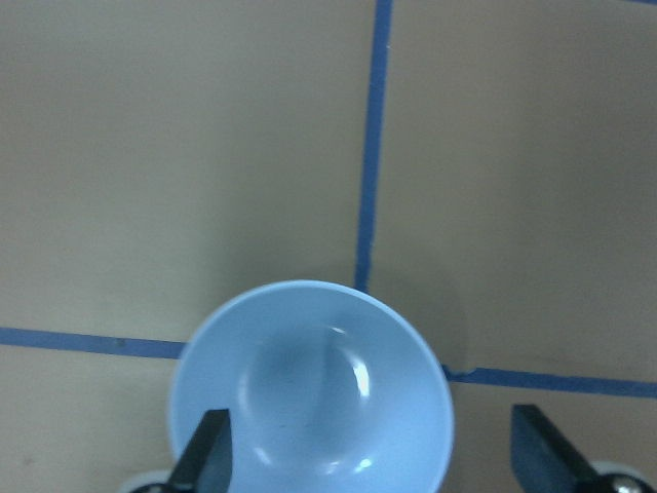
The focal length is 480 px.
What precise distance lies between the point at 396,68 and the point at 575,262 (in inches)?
6.09

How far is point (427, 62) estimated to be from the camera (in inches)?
10.82

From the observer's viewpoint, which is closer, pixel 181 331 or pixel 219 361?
pixel 219 361

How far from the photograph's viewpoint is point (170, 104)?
269mm

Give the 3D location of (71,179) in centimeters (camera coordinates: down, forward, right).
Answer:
(-3.9, 26.8, -14.6)

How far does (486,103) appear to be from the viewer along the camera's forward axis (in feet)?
0.908

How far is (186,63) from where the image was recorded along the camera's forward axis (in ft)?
0.882

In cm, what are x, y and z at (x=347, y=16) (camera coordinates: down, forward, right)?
(-13.2, 27.2, 0.9)

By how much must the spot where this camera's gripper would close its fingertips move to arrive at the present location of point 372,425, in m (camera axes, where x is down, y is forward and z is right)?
(0.040, 0.101, 0.010)

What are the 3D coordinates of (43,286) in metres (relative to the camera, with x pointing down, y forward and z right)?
(0.021, 0.268, -0.162)

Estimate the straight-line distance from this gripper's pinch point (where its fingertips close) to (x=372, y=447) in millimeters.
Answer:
111

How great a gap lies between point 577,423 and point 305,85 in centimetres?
25.5

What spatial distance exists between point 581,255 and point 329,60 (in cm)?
18.6

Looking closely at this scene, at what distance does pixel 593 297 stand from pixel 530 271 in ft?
0.137

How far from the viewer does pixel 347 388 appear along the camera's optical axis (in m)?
0.266

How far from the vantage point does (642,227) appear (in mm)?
282

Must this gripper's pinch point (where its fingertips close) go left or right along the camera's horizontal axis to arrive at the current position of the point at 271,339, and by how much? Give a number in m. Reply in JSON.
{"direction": "left", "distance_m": 0.045}

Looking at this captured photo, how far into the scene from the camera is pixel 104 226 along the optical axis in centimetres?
26.9

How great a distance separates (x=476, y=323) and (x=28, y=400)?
0.261m

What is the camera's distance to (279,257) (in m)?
0.274

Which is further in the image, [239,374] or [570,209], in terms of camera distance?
[570,209]

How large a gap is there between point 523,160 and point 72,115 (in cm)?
25.9

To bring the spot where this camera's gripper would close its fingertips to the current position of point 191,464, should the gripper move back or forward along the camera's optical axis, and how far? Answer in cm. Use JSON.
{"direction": "back", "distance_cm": 4.5}

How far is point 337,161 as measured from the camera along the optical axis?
274 millimetres
